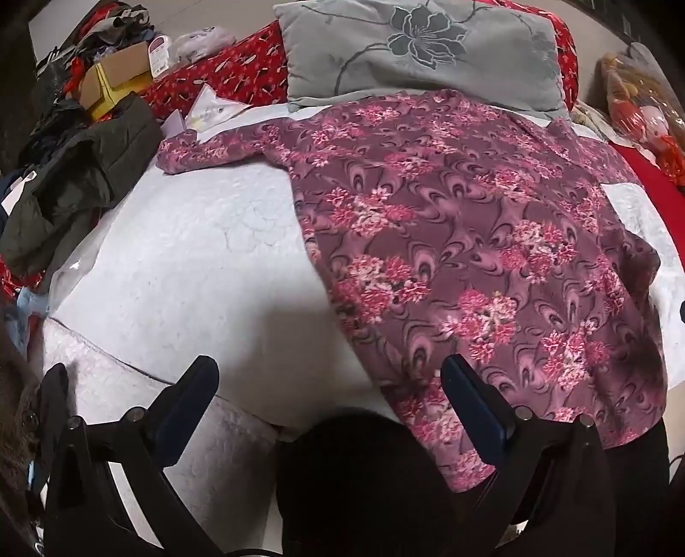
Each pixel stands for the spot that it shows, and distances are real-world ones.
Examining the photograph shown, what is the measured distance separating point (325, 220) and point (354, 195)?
0.126 ft

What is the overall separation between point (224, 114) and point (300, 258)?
59.7 cm

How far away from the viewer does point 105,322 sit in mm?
268

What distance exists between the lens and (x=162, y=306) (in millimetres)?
244

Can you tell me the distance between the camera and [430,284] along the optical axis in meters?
0.19

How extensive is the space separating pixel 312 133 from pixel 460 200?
0.20 meters

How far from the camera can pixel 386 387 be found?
179 millimetres

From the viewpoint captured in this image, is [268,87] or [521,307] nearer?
[521,307]

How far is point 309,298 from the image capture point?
210 mm

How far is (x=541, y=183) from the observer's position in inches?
9.06

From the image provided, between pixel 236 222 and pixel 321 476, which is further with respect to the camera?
pixel 236 222

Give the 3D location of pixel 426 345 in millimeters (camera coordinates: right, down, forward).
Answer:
(70, 47, 181)

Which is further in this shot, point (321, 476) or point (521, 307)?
point (521, 307)

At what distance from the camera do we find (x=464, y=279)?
0.629 feet

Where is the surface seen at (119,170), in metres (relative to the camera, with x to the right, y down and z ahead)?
(-0.442, -0.230, 0.382)

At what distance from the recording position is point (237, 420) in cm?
23.0

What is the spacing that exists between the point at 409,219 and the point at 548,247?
0.13 metres

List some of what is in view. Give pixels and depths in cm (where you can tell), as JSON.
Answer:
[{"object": "grey flowered pillow", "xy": [420, 52]}, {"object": "cardboard box", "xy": [116, 77]}, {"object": "white quilted bed", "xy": [193, 266], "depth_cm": 24.9}]
